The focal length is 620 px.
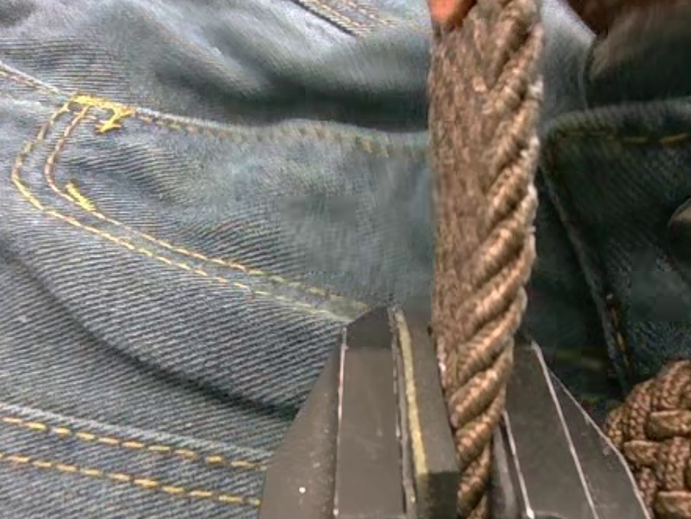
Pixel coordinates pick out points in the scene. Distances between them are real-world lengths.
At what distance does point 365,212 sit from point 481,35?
0.188 feet

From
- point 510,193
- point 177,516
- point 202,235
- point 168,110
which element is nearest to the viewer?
point 510,193

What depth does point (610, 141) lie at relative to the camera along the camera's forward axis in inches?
3.40

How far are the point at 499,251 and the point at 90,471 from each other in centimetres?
6.9

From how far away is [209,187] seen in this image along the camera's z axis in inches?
4.94

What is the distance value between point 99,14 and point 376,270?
0.113 meters

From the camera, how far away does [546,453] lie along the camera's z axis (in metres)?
0.060

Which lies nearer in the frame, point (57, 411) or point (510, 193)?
point (510, 193)

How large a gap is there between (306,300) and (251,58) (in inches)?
2.98

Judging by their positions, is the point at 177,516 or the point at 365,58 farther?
the point at 365,58

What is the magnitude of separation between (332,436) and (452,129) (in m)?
0.037

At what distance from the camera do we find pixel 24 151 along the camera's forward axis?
0.138 m

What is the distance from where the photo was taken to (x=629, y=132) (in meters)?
0.084

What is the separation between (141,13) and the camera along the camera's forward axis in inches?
6.68

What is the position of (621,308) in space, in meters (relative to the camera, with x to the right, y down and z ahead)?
(0.043, 0.008, 0.093)

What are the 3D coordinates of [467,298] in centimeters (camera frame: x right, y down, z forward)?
(1.3, 0.4, 6.5)

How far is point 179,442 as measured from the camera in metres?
0.095

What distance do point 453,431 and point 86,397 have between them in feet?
0.210

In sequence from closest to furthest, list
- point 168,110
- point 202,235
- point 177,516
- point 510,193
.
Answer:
point 510,193 < point 177,516 < point 202,235 < point 168,110

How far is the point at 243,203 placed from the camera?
12.2cm

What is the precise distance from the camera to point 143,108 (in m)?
0.146

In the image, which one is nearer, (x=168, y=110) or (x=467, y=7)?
(x=467, y=7)

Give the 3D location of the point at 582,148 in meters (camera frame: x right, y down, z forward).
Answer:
(0.035, -0.016, 0.089)
